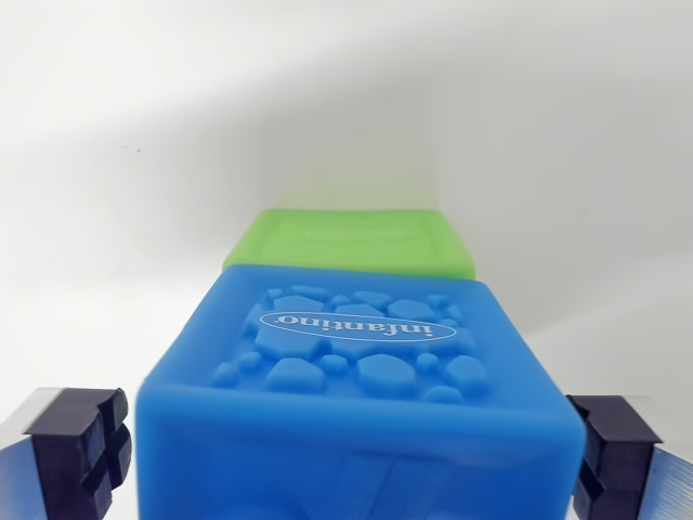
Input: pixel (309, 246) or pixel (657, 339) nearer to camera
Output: Pixel (309, 246)
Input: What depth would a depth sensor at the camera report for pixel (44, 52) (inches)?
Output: Approximately 6.1 inches
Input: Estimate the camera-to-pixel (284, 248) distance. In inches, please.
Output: Approximately 5.0 inches
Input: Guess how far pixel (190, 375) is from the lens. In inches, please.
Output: Approximately 2.8 inches
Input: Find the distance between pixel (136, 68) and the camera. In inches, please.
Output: Approximately 6.1 inches
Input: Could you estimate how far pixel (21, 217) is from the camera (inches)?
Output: Approximately 6.6 inches
